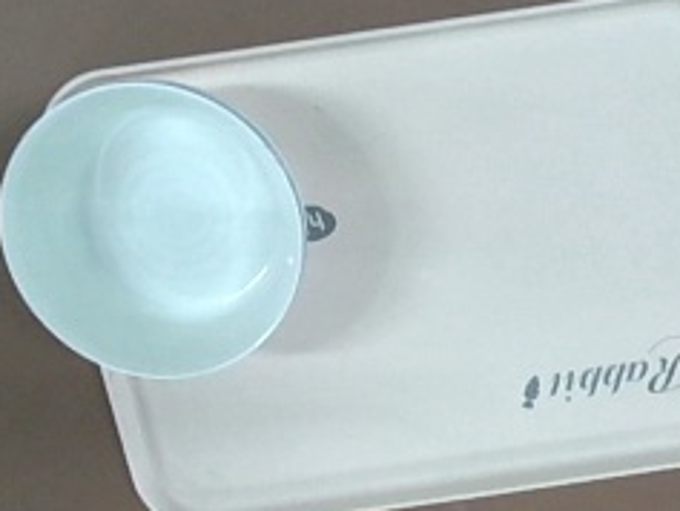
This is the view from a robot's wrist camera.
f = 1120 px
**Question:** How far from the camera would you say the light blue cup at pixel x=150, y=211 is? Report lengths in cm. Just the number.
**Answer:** 47.6

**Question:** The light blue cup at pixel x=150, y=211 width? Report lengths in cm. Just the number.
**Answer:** 11.8

